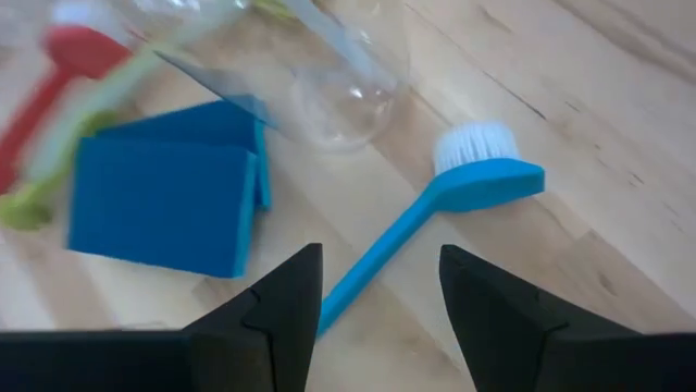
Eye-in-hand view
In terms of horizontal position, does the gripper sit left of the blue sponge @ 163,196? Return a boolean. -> False
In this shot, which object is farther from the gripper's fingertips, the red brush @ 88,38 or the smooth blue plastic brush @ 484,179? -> red brush
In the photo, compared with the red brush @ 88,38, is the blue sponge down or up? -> down
